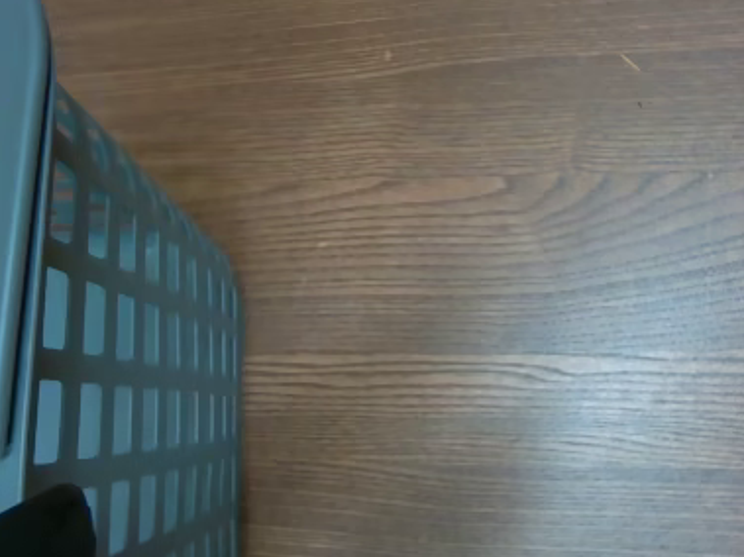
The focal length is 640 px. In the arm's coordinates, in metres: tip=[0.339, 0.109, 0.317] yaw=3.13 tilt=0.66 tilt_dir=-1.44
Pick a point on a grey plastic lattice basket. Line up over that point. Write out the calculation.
Grey plastic lattice basket: at (14, 297)
Where the gripper would land: (472, 449)
Error right in the picture ~ -0.108 m
Error up in the picture ~ 0.045 m
Picture right, in the arm's axes = (cos(yaw), sin(yaw)) = (cos(3.13), sin(3.13)) = (-1.000, 0.012)
Picture up, in the arm's axes = (-sin(yaw), cos(yaw)) = (-0.012, -1.000)
Move = error right * picture right + error up * picture up = -0.108 * (-1.000, 0.012) + 0.045 * (-0.012, -1.000) = (0.107, -0.046) m
New position = tip + move = (0.339, 0.109) + (0.107, -0.046) = (0.446, 0.063) m
Distance to move = sqrt(0.107**2 + (-0.046)**2) = 0.116 m
Lined up before moving (within 0.02 m)? 0.116 >= 0.02, so no
